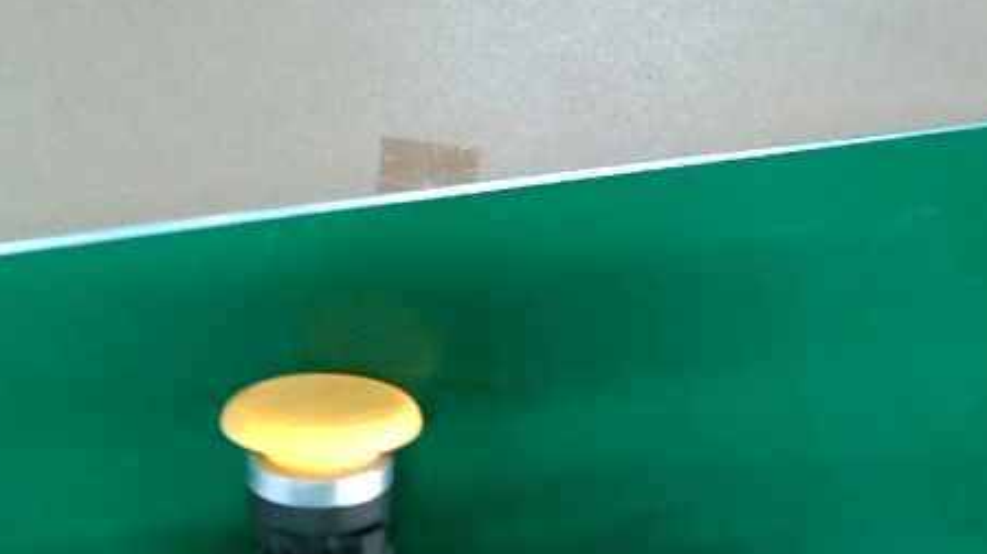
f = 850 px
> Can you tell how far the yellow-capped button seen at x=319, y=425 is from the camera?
17.1 cm
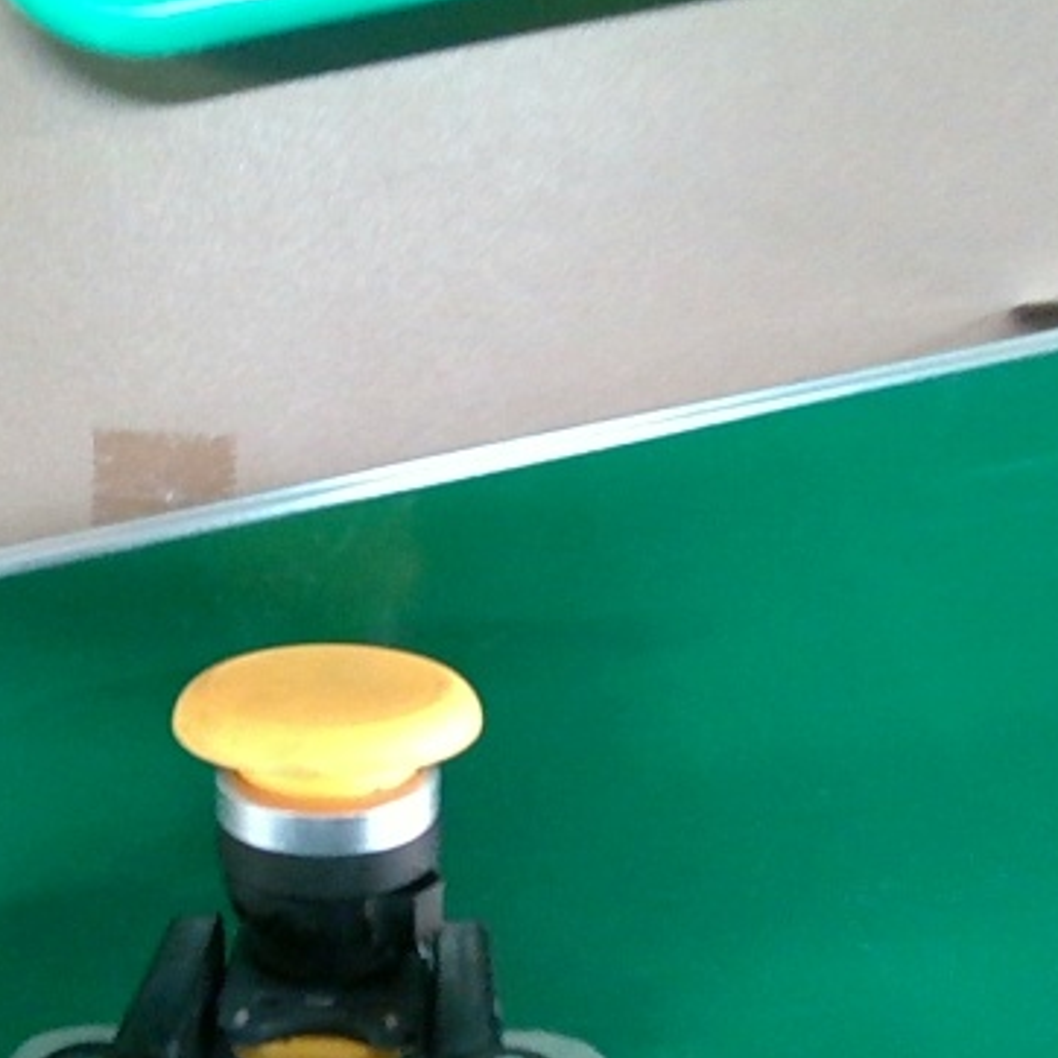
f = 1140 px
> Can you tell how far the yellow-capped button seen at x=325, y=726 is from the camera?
13.9 cm
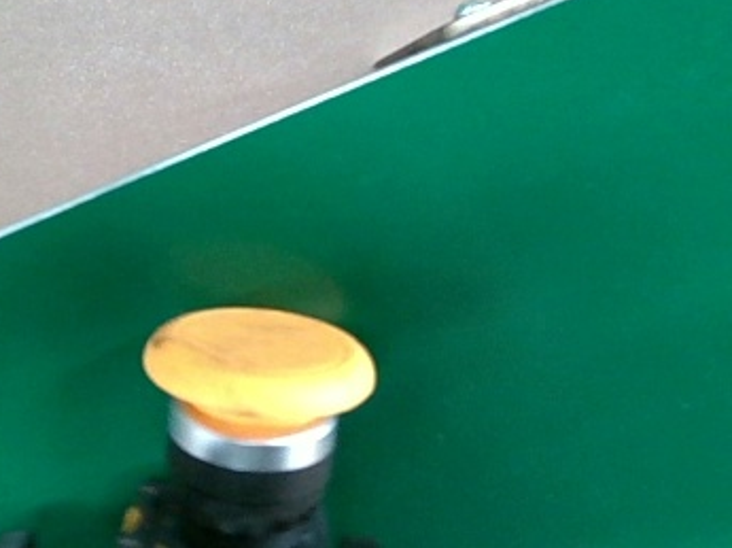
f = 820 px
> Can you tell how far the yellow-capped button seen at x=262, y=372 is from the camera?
12.7 cm
